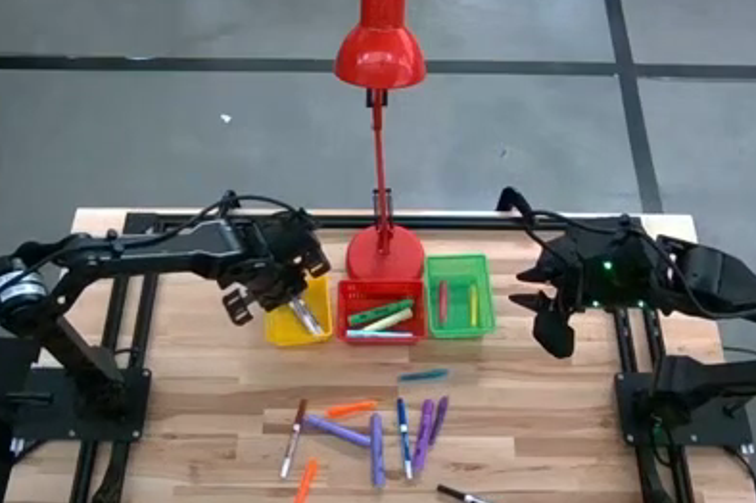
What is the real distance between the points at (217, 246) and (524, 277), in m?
0.426
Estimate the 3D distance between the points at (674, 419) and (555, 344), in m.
0.309
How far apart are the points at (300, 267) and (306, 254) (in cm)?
2.5
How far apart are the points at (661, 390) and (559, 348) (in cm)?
23.5
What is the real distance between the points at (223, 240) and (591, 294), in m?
0.474
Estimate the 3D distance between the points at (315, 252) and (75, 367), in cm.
38.3
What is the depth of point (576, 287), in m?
0.764
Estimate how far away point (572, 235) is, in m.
0.819
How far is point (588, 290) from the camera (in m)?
0.760
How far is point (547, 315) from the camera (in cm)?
77.5
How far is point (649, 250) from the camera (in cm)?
67.5
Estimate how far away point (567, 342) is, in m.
0.791
